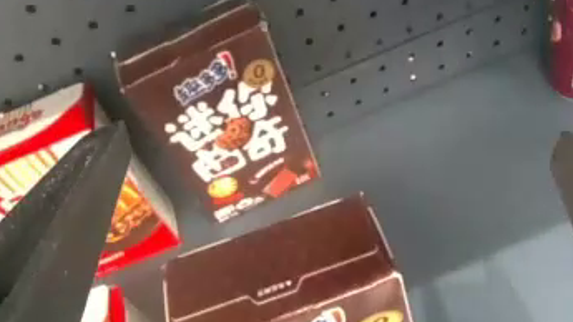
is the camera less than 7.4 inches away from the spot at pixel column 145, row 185 nope
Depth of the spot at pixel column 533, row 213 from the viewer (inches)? Somewhere near 14.3 inches.
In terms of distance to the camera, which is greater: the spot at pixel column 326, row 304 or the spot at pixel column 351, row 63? Farther: the spot at pixel column 351, row 63
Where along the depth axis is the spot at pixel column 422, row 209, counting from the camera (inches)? I'd estimate 15.2 inches.
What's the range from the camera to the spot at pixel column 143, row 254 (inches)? I'd say 16.4 inches.
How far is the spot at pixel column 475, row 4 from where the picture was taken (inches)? The spot at pixel column 475, row 4 sits about 16.2 inches away.
